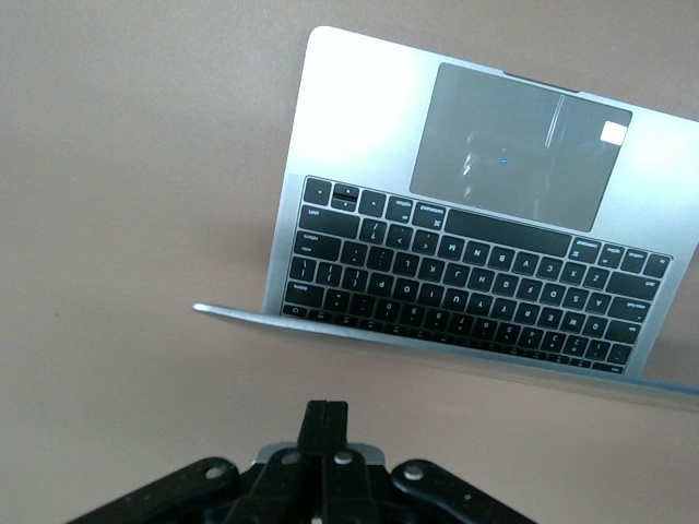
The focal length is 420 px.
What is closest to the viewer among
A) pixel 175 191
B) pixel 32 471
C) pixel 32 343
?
pixel 175 191

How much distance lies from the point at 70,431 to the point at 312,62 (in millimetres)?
334

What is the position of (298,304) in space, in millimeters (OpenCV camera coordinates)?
(-39, 27, 306)

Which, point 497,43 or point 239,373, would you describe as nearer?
point 497,43

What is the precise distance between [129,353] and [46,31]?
8.64 inches

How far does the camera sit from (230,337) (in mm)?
317

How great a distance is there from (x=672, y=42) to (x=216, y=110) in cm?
30.0

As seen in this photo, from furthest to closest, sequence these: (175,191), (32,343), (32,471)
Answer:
1. (32,471)
2. (32,343)
3. (175,191)

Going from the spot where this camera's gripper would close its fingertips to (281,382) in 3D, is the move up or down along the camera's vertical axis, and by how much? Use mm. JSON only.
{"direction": "down", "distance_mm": 28}

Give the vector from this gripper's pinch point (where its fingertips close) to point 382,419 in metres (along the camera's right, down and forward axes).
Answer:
(0.034, 0.061, 0.176)

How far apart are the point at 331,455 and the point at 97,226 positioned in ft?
0.843

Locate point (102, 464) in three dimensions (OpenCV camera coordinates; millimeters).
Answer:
(-205, 161, 342)

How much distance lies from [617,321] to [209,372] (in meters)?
0.316

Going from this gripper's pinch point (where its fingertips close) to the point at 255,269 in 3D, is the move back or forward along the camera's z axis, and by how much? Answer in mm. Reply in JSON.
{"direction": "forward", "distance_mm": 140}

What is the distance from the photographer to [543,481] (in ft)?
1.193

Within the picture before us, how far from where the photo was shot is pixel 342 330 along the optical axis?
31.2 cm

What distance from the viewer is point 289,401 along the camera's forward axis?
0.333m

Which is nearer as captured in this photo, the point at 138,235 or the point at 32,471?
the point at 138,235

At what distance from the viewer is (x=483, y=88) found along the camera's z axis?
27.2cm

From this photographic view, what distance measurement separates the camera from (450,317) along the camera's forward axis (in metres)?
0.313

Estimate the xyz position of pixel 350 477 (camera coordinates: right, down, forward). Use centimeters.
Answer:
(-0.1, 5.4, 10.7)

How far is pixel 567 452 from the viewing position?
356 mm

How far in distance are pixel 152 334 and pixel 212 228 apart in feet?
0.311

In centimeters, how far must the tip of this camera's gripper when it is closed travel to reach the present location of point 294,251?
15.4

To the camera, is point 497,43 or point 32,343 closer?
point 497,43

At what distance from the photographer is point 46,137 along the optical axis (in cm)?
27.5

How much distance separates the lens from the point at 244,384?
328mm
